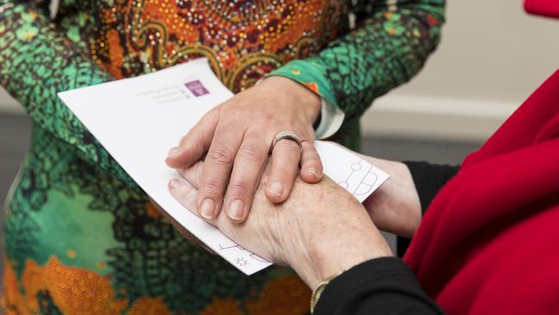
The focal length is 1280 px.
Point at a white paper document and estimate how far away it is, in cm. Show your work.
Location: (162, 128)
Opposite edges: (61, 92), (360, 200)
Size in the image = sqrt((360 - 61)**2 + (200 - 92)**2) = 318 px
True size ~ 23.5 cm
Depth = focal length * true size / size in the image = 1280 * 23.5 / 318 = 94.6 cm
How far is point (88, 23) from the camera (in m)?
1.036
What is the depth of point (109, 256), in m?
1.035
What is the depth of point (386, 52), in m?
1.048
